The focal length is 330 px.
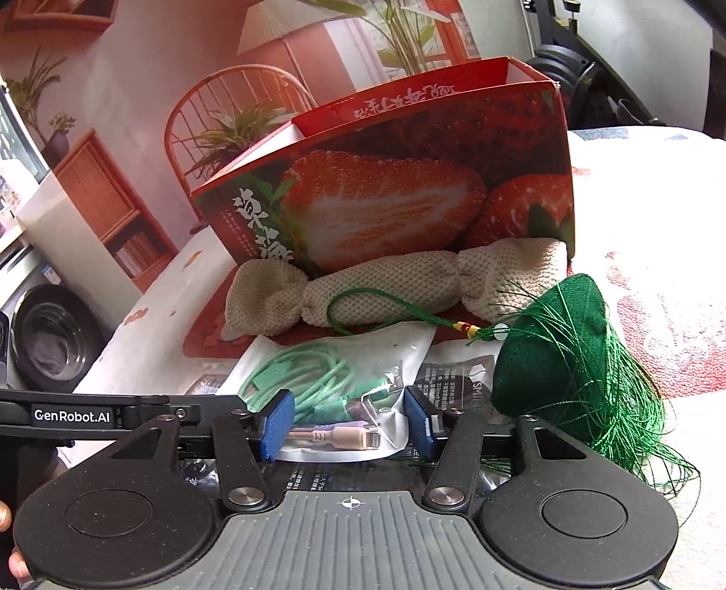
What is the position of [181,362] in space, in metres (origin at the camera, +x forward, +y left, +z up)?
(0.335, 0.178, -0.049)

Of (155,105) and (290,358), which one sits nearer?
(290,358)

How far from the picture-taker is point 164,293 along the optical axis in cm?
50.8

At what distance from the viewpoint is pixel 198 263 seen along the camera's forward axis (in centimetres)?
53.4

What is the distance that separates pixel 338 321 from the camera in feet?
0.848

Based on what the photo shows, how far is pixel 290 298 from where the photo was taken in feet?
0.927

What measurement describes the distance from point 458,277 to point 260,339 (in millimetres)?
168

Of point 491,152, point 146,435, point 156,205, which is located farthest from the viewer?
point 156,205

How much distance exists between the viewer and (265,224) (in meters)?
0.284

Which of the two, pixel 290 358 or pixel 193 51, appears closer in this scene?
pixel 290 358

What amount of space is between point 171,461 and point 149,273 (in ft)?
3.487

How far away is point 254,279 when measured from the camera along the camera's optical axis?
0.300 metres

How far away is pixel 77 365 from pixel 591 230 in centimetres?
160.9

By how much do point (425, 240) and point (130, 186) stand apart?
0.906 m

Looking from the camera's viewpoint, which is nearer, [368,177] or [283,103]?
[368,177]

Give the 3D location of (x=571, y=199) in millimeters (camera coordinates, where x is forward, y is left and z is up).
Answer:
(178, -148, 77)

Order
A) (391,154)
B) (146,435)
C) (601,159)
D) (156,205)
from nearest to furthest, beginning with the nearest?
(146,435) < (391,154) < (601,159) < (156,205)

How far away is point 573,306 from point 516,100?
121 millimetres

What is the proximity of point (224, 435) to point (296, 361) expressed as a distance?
116 millimetres

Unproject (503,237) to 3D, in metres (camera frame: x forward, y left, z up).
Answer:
(0.219, -0.112, 0.057)

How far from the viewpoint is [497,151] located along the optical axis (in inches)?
6.88

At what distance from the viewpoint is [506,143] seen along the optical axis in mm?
169

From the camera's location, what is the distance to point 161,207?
83.3 cm
